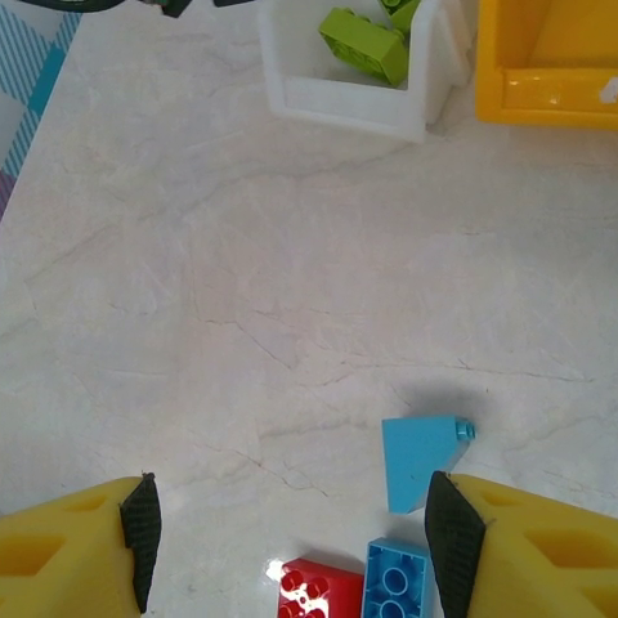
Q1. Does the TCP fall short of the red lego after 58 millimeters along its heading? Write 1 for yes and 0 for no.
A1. 1

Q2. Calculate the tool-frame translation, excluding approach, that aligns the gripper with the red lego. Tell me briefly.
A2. Correction is 17 millimeters right and 189 millimeters down.

